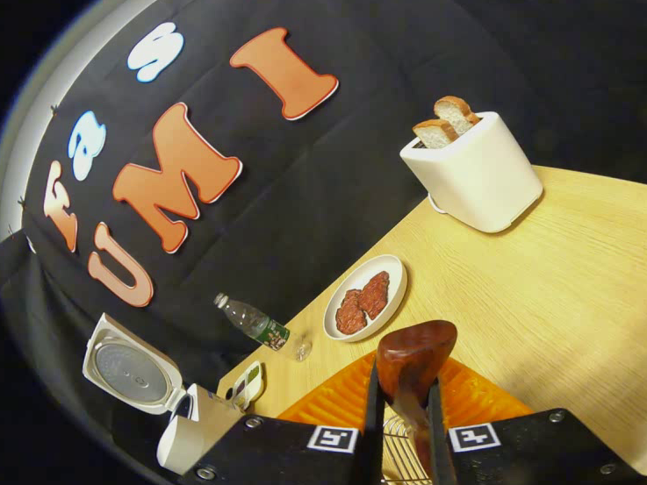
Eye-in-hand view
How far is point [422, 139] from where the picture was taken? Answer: The depth is 0.352 metres.
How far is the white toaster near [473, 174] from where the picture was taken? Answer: The depth is 0.275 metres.
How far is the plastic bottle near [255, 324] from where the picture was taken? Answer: The depth is 0.494 metres.
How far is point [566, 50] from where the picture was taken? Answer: The depth is 0.301 metres.
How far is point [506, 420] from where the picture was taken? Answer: The depth is 0.060 metres.
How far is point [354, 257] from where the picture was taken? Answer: The depth is 0.717 metres.
